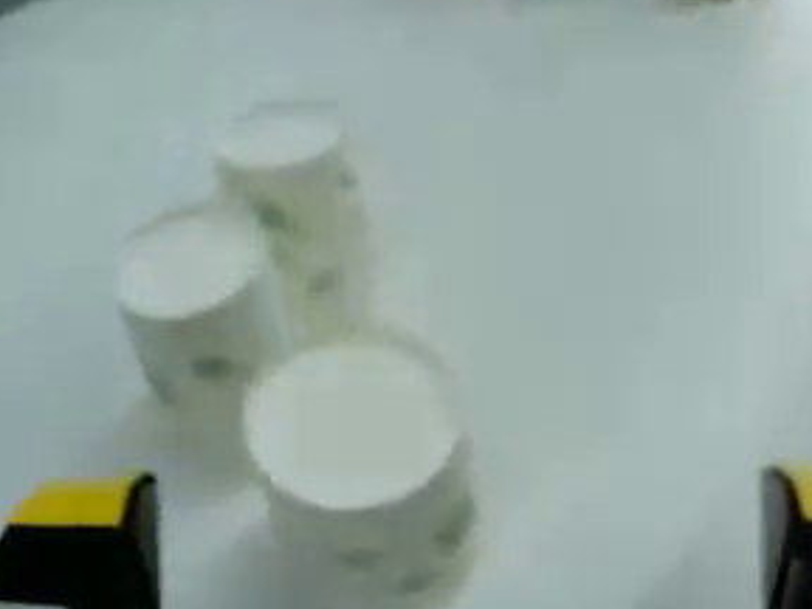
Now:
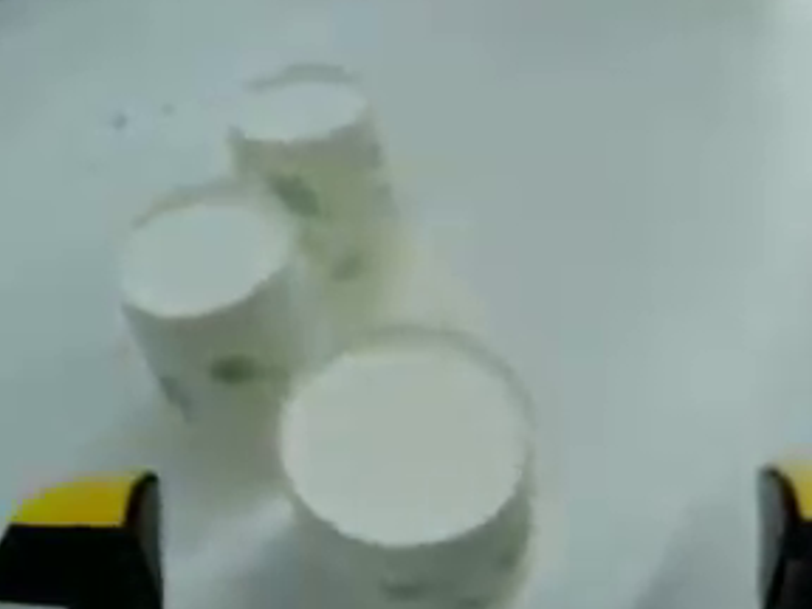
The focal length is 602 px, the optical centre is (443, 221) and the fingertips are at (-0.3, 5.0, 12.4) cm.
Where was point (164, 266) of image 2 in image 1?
[158, 273]
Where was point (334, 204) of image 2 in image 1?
[310, 224]
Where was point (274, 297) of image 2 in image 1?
[255, 306]
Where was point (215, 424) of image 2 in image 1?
[199, 417]
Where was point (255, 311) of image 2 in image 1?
[237, 317]
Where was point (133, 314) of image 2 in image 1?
[130, 318]
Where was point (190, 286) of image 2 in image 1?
[179, 291]
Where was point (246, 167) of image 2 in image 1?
[231, 192]
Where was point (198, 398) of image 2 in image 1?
[184, 394]
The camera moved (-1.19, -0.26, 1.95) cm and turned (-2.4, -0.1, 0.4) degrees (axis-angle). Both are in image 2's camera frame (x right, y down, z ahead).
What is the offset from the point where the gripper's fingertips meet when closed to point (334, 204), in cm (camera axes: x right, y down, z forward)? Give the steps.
Match in image 1: (310, 224)
Lens distortion: small
With the camera's turn undone = (310, 224) rotated by (2.4, 0.1, -0.4) degrees = (311, 200)
Disparity in x = 311 - 334 = -23 px
Pixels from centre = 311 - 443 = -132 px
Depth = (focal length * move right - pixels from centre * move ahead) / disparity = (602 * (-1.19) - (-132) * 1.95) / (-23) = (-716.38 - (-257.4)) / (-23) = -458.98 / (-23) = 20.0 cm
Right of the camera = (x - centre x) * depth / focal length = (334 - 443) * 20.0 / 602 = -3.6 cm
Down from the camera = (y - centre y) * depth / focal length = (204 - 221) * 20.0 / 602 = -0.6 cm
Offset = (right, down, depth) - fingertips = (-3.6, -0.6, 20.0) - (-0.3, 5.0, 12.4) = (-3.3, -5.6, 7.6) cm
If I closed now, would that point be between the fingertips? no
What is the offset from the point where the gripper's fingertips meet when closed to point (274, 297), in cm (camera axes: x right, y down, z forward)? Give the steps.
Match in image 1: (255, 306)
Lens distortion: too large to triangulate
Estimated depth ~ 14.8 cm
Right of the camera = (x - centre x) * depth / focal length = (274 - 443) * 14.8 / 602 = -4.2 cm
Down from the camera = (y - centre y) * depth / focal length = (297 - 221) * 14.8 / 602 = 1.9 cm
Offset = (right, down, depth) - fingertips = (-4.2, 1.9, 14.8) - (-0.3, 5.0, 12.4) = (-3.9, -3.1, 2.4) cm
If I closed now, would that point be between the fingertips? no
